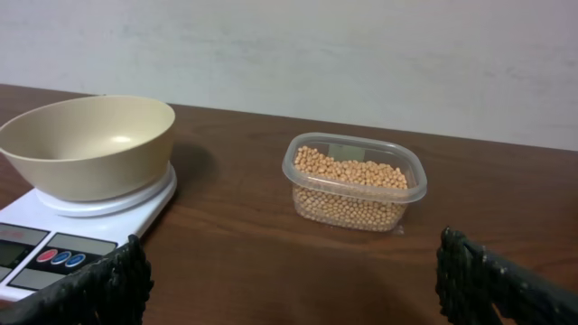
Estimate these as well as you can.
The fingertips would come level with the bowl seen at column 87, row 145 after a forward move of 10.9 inches.
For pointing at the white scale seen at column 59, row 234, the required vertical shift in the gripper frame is down.
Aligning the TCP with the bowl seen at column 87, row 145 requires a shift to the left.
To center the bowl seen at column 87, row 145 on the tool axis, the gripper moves 10.2 inches left and 2.6 inches down.
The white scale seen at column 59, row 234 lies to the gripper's left.
